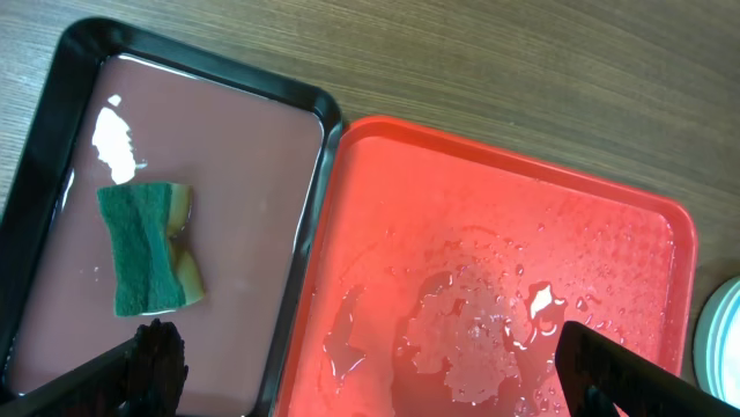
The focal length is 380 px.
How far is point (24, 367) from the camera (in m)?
0.256
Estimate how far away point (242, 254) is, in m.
0.293
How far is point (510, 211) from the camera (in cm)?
35.4
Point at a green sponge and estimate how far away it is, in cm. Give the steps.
Position in the image: (145, 209)
Edges: (142, 184), (159, 311)
Size in the image = sqrt((159 - 142)^2 + (311 - 184)^2) = 128 px
Actual size ≈ 8.8 cm
Distance = focal length * actual size / size in the image = 380 * 8.8 / 128 = 26.1 cm
